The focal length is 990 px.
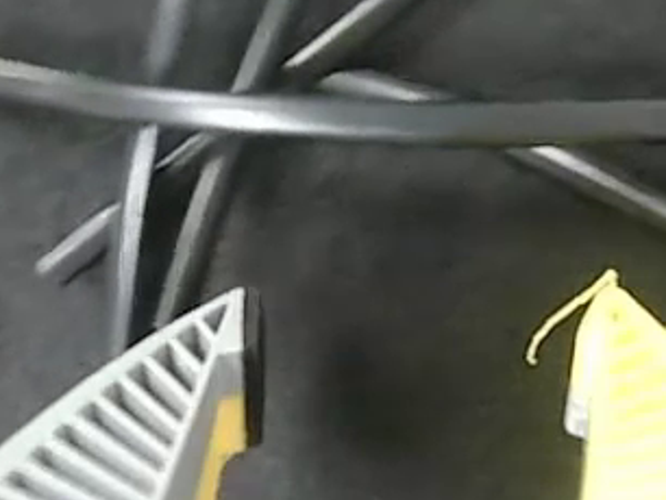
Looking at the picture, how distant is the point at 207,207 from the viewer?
135 mm

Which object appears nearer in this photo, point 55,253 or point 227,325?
point 227,325

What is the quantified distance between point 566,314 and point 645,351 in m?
0.017

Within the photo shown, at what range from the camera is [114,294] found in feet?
0.436

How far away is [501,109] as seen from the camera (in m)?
0.108

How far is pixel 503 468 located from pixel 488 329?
0.018m

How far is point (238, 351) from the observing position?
0.361 ft

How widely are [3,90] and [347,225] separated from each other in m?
0.049

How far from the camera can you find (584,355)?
0.116m

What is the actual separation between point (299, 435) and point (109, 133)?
0.049 metres

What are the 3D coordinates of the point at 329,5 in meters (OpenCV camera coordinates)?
(0.000, -0.033, 0.132)

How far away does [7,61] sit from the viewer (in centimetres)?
13.2

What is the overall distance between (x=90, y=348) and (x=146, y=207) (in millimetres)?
23

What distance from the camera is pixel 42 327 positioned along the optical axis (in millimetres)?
140

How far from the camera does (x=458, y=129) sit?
10.8 cm

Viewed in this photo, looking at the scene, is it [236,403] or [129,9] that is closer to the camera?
[236,403]

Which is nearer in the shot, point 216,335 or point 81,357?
point 216,335

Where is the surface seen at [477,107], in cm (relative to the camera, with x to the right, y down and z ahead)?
(1.6, -1.6, 10.8)

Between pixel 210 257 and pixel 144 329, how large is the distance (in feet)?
0.044

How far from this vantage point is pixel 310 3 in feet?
0.434

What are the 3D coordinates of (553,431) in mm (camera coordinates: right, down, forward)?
(28, 23, 129)
